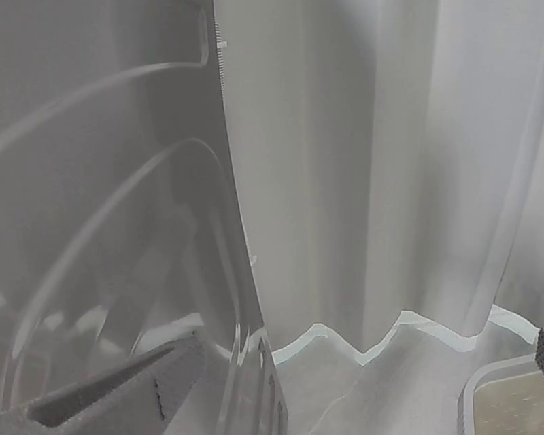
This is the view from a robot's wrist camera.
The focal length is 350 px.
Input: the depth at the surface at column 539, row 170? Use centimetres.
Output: around 50.8 centimetres
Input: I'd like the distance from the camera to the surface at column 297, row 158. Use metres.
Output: around 0.556 metres
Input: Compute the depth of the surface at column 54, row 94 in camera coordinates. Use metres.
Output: around 0.124 metres
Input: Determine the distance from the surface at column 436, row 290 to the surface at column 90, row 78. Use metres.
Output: around 0.708 metres
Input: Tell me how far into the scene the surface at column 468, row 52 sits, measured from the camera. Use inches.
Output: around 16.5 inches
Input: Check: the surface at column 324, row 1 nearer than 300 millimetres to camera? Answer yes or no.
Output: no
